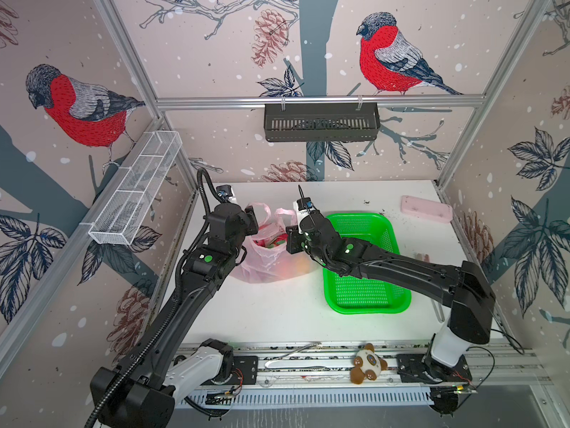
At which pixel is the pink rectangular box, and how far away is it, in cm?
(432, 210), 110.8 cm
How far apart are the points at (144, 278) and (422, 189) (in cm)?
119.8
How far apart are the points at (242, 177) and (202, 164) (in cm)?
19.2
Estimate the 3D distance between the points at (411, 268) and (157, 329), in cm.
46.3
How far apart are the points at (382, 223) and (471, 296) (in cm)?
55.9
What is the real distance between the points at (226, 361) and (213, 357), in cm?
5.9
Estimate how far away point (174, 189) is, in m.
1.148
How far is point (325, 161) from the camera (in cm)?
121.0
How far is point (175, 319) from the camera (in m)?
0.442
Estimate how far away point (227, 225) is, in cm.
54.2
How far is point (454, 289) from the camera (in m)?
0.448
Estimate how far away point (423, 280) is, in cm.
48.2
